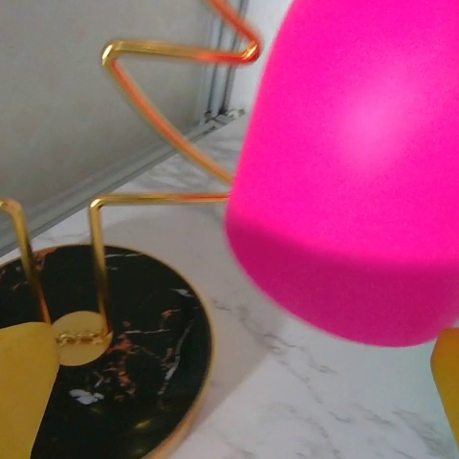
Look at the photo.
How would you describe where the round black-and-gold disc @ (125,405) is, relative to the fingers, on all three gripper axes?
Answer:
Left 6.0 cm, then down 9.7 cm, then forward 4.9 cm
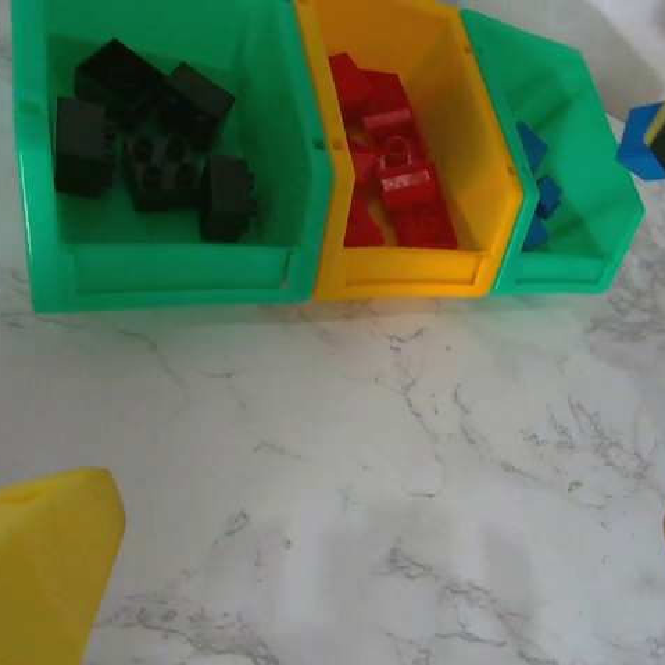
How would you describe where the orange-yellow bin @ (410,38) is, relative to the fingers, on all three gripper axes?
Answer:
Right 0.7 cm, then up 6.5 cm, then forward 32.5 cm
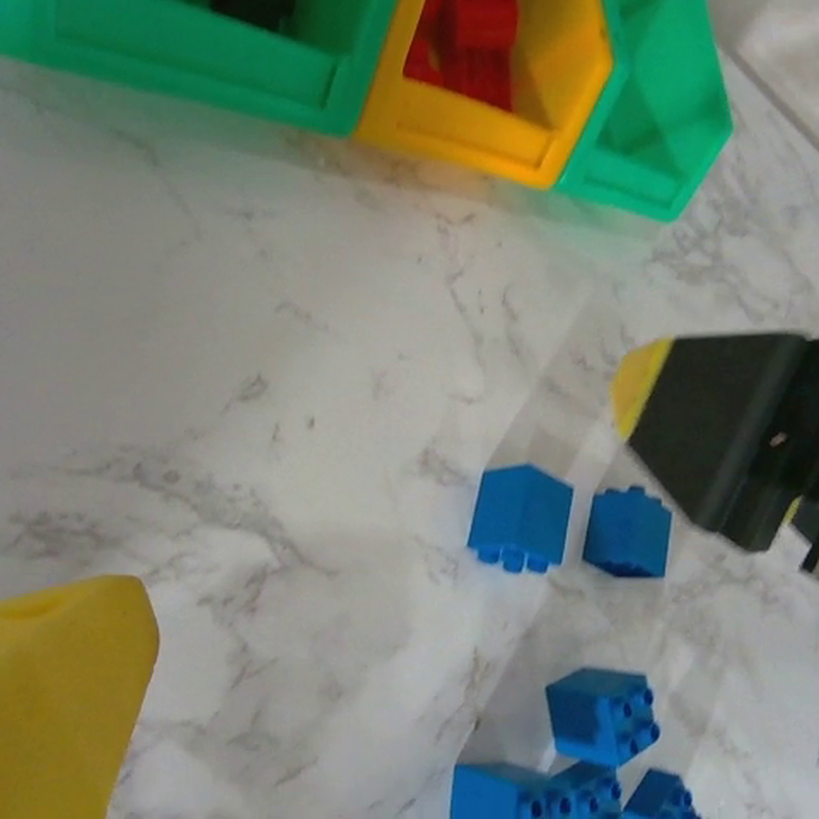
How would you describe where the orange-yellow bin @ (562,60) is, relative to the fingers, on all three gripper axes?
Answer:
Right 3.4 cm, then up 6.0 cm, then forward 30.8 cm
